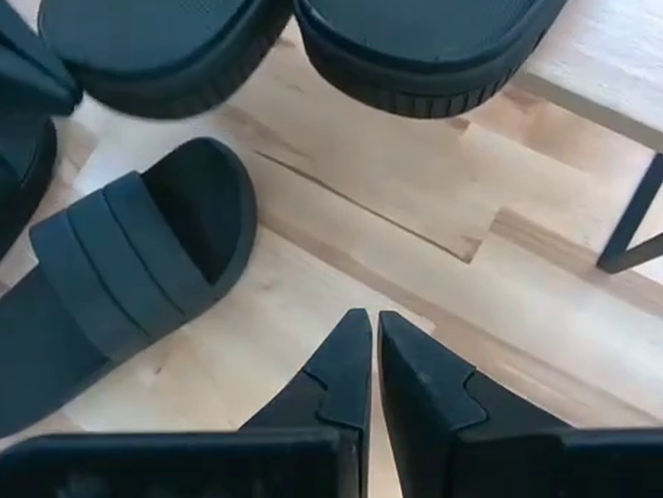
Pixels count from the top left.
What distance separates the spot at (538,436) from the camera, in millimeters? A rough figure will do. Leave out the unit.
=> 37
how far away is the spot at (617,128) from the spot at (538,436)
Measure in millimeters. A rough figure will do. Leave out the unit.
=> 162
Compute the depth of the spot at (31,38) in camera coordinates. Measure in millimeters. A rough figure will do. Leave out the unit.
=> 150
